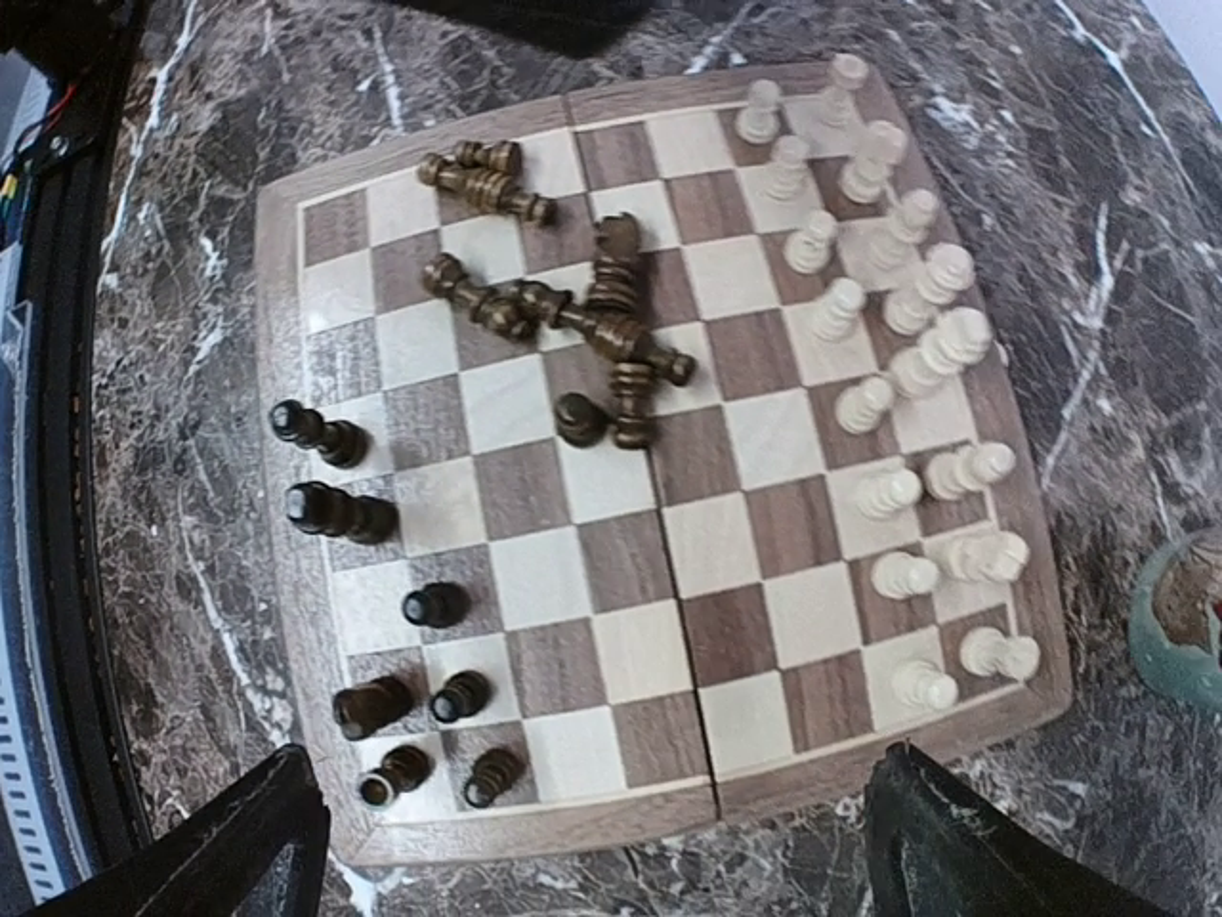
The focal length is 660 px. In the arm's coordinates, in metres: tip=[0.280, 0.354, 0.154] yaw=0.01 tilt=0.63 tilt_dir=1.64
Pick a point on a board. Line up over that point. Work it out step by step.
Board: at (690, 648)
Going straight down, the gripper lands at: (614, 682)
Gap right in the image: about 0.025 m
Gap up in the image: about 0.011 m
Image right, in the arm's axes = (cos(yaw), sin(yaw)) = (cos(0.01), sin(0.01)) = (1.000, 0.010)
Image up, in the arm's axes = (-sin(yaw), cos(yaw)) = (-0.010, 1.000)
Move = gap right * image right + gap up * image up = 0.025 * (1.000, 0.010) + 0.011 * (-0.010, 1.000) = (0.025, 0.011) m
New position = tip + move = (0.280, 0.354) + (0.025, 0.011) = (0.305, 0.365) m
Distance to move = sqrt(0.025^2 + 0.011^2) = 0.027 m
Already lined up (within 0.02 m)? 0.027 >= 0.02, so no
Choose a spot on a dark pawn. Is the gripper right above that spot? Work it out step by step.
Dark pawn: at (340, 444)
Going straight down, the gripper lands at: (614, 682)
Gap right in the image: about -0.092 m
Gap up in the image: about 0.079 m
Image right, in the arm's axes = (cos(yaw), sin(yaw)) = (cos(0.01), sin(0.01)) = (1.000, 0.010)
Image up, in the arm's axes = (-sin(yaw), cos(yaw)) = (-0.010, 1.000)
Move = gap right * image right + gap up * image up = -0.092 * (1.000, 0.010) + 0.079 * (-0.010, 1.000) = (-0.093, 0.078) m
New position = tip + move = (0.280, 0.354) + (-0.093, 0.078) = (0.187, 0.432) m
Distance to move = sqrt((-0.093)^2 + 0.078^2) = 0.121 m
Lined up (within 0.02 m)? 0.121 >= 0.02, so no
